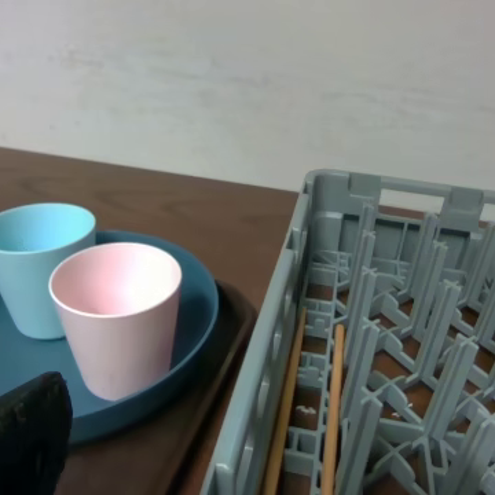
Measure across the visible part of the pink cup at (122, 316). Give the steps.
Physical size ≈ 6.5 cm
Edge pixels: (67, 336), (177, 297)
Apparent size = √((177 − 67)² + (336 − 297)²) = 117 px
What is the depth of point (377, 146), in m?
0.582
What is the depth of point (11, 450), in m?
0.076
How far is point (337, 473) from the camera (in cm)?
24.3
